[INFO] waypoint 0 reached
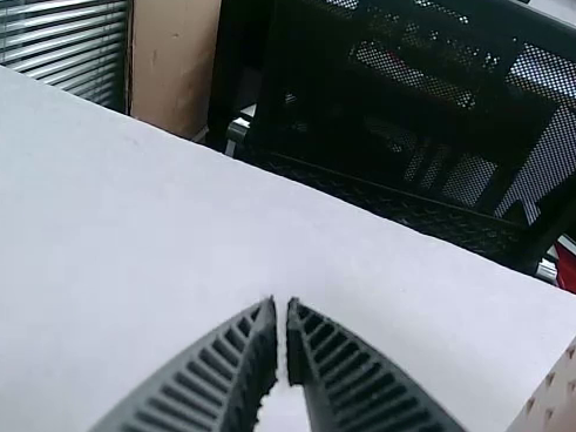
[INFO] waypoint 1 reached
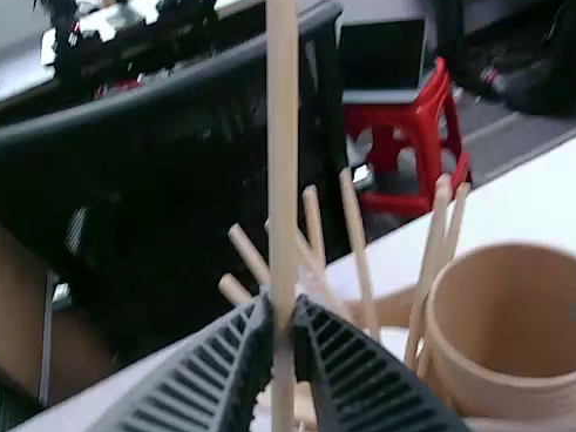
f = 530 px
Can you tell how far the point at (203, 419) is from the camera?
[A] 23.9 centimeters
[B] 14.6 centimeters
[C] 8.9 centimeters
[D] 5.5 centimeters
C

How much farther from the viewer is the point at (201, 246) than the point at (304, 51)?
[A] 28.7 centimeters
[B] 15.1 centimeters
B

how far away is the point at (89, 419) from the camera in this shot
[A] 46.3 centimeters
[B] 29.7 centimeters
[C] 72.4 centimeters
A

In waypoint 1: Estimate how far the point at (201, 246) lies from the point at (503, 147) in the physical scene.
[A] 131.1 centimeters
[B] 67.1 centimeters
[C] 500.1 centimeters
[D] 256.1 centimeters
A

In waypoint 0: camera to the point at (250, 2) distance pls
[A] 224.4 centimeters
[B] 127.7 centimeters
B

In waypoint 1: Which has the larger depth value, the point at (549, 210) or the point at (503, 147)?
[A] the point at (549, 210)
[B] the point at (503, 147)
B

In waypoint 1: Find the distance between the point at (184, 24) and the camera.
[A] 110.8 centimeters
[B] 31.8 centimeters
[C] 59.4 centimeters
A

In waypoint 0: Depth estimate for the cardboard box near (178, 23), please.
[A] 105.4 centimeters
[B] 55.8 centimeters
A

